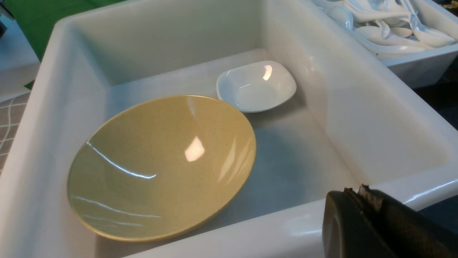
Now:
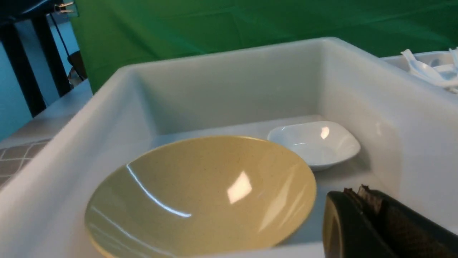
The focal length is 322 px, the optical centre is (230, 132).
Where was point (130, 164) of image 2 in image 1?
[90, 140]
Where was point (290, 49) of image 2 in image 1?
out of view
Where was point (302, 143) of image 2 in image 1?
[248, 85]
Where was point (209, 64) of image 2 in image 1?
[148, 10]
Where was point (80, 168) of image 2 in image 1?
[49, 158]
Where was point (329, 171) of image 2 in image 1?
[271, 110]
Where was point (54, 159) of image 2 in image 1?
[25, 160]
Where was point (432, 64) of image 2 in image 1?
out of view
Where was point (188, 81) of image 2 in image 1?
[129, 30]
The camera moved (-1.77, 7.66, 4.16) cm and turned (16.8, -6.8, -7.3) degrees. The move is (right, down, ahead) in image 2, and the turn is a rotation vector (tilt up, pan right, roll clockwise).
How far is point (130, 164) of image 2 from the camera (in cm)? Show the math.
In image 1: (90, 140)
Lens distortion: small
Corrected for the turn = (90, 140) rotated by (-16.8, 6.8, 7.3) degrees = (123, 219)
Shift in y = 219 − 164 = 55 px
Pixels from centre = 219 − 132 = 87 px
Depth = (focal length × move down − pixels from centre × move ahead) / shift = (322 × 7.66 − 87 × 4.16) / 55 = (2466.52 − 361.92) / 55 = 2104.6 / 55 = 38.3 cm
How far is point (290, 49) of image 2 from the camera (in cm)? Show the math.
In image 1: out of view, so can't triangulate
Estimated depth ≈ 60.7 cm
